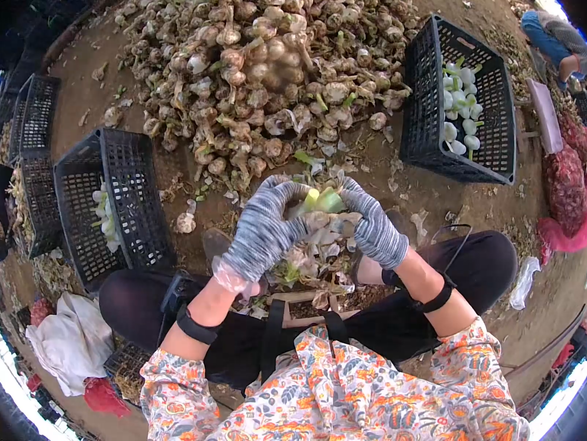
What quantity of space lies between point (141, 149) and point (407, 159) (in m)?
0.825

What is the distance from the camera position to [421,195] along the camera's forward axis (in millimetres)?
625

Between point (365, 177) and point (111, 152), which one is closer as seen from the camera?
point (111, 152)

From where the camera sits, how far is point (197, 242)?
0.665 m

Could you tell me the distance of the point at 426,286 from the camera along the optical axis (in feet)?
0.828

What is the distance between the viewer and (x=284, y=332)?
0.522 m

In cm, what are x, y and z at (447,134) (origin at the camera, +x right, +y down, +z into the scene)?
(45.6, -25.6, 51.5)

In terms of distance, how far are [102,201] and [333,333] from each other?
0.819m

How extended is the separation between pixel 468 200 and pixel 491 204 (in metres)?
0.145

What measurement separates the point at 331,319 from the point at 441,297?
0.784 ft

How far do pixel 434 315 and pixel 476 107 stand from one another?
66.8cm

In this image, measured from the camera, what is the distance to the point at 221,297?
24.4cm

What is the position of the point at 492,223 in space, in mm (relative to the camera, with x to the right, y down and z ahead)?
(780, 6, 622)

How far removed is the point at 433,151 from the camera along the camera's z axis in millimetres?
462

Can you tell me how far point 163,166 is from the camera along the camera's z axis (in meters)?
0.626

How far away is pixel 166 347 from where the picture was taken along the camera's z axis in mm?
242

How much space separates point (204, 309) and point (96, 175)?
0.806 m

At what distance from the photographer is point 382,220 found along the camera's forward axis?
0.797ft

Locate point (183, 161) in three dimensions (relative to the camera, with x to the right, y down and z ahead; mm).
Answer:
(-350, -187, 638)
